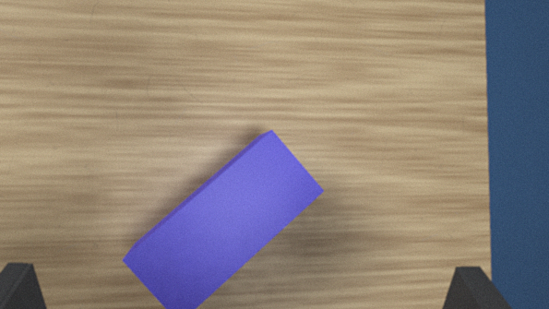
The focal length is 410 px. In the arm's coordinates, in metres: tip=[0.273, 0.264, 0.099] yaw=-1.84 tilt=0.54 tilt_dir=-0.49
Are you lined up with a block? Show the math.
Block: pixel (221, 225)
Spot straight below the gripper: (221, 231)
Error right in the image ≈ -0.001 m
Error up in the image ≈ 0.003 m
Image right, in the arm's axes = (cos(yaw), sin(yaw)) = (cos(-1.84), sin(-1.84)) = (-0.266, -0.964)
Image up, in the arm's axes = (-sin(yaw), cos(yaw)) = (0.964, -0.266)
Move = error right × image right + error up × image up = -0.001 × (-0.266, -0.964) + 0.003 × (0.964, -0.266) = (0.003, 0.000) m
Goal = tip + move = (0.273, 0.264) + (0.003, 0.000) = (0.276, 0.264) m
Distance to move = √(0.003² + 0.000²) = 0.003 m
Lined up (within 0.02 m)? 0.003 < 0.02, so yes
